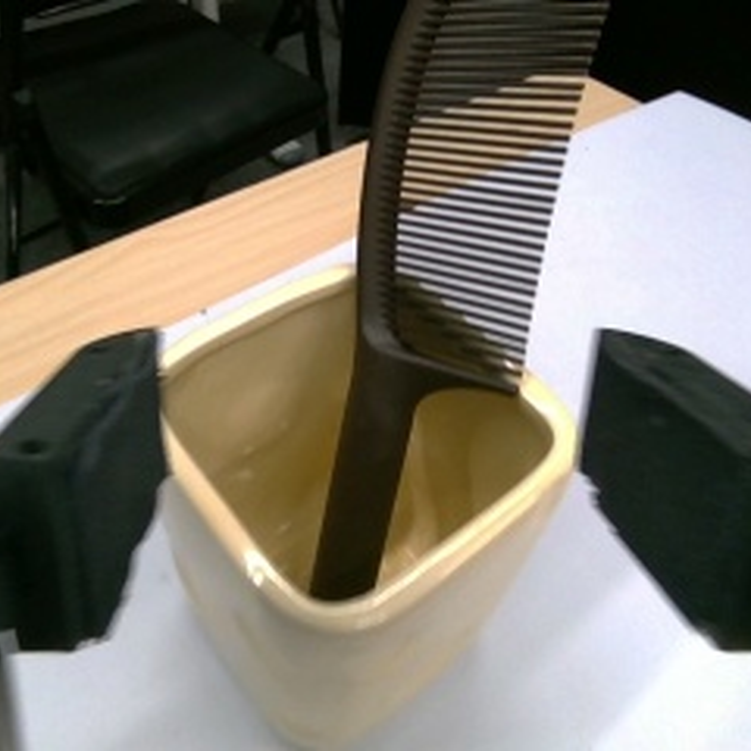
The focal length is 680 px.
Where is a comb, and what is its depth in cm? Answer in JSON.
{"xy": [486, 67], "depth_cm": 14.2}
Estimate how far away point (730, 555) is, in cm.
7.3
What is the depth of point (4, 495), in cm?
7.1
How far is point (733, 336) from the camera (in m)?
0.329
